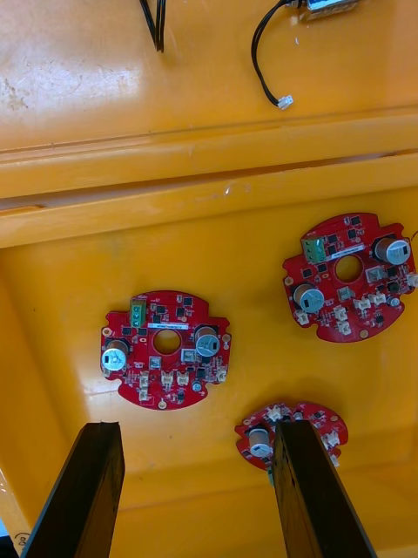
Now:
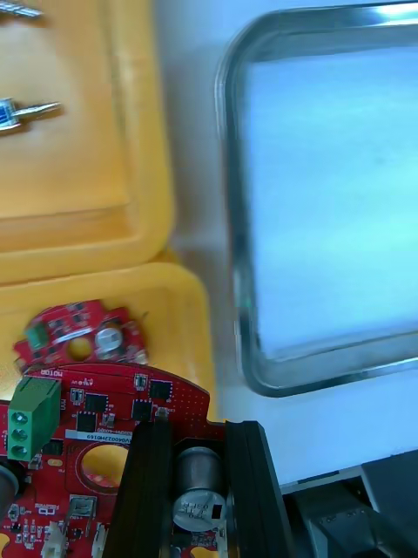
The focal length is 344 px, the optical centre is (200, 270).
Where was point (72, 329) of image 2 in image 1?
[345, 245]
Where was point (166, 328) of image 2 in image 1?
out of view
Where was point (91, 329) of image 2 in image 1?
[363, 246]
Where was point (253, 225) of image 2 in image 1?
out of view
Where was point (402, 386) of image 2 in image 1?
out of view
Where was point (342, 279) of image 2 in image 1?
out of view
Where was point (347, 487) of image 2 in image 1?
out of view
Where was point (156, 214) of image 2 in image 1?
out of view
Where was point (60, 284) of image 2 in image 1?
out of view
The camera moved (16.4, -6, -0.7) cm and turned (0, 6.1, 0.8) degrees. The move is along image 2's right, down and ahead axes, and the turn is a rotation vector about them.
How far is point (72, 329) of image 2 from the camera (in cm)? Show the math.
Match in image 1: (345, 245)
Lens distortion: small
Corrected for the turn = (345, 245) rotated by (0, -6.1, -0.8) degrees = (303, 244)
Shift in x = 303 − 72 = 231 px
Pixels from centre = 303 − 200 = 103 px
Depth = (focal length × move right − pixels from centre × move ahead) ÷ shift = (344 × 16.4 − 103 × (-0.7)) ÷ 231 = (5641.6 − (-72.1)) ÷ 231 = 5713.7 ÷ 231 = 24.7 cm
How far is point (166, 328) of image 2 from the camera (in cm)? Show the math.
Match in image 1: out of view, so can't triangulate
Depth ≈ 26.4 cm
